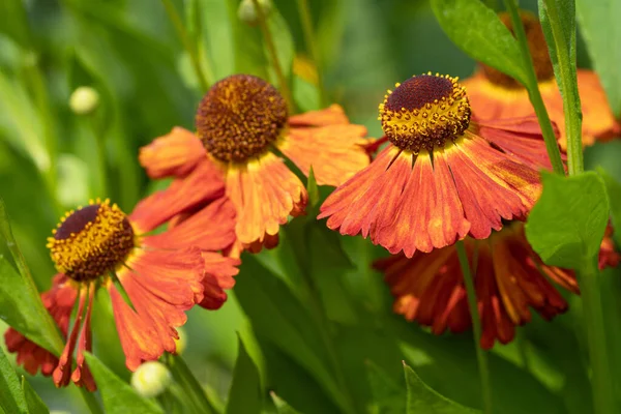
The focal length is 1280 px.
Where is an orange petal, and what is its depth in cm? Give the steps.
Pixel: (179, 197)
Edge pixels: (132, 223), (222, 173)
Size in pixels = √((222 − 132)² + (223 − 173)²) = 103 px
Physical size ≈ 2.4 cm
Distance from the camera = focal length × physical size / size in pixels = 1280 × 2.4 / 103 = 29.8 cm
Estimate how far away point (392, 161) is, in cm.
26.9
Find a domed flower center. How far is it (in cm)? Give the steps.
Pixel: (240, 117)
Edge pixels: (203, 144), (277, 91)
Size in pixels = √((277 − 203)² + (144 − 91)²) = 91 px
Physical size ≈ 2.1 cm
Distance from the camera = focal length × physical size / size in pixels = 1280 × 2.1 / 91 = 29.5 cm
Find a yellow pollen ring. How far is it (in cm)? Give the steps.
Pixel: (424, 112)
Edge pixels: (382, 126), (467, 97)
Size in pixels = √((467 − 382)² + (126 − 97)²) = 90 px
Physical size ≈ 1.9 cm
Distance from the camera = focal length × physical size / size in pixels = 1280 × 1.9 / 90 = 27.0 cm
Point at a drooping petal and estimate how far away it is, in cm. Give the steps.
Pixel: (155, 300)
Edge pixels: (127, 367), (179, 249)
Size in pixels = √((179 − 127)² + (367 − 249)²) = 129 px
Physical size ≈ 2.7 cm
Distance from the camera = focal length × physical size / size in pixels = 1280 × 2.7 / 129 = 26.8 cm
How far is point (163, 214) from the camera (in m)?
0.297
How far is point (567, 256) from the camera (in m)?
0.247
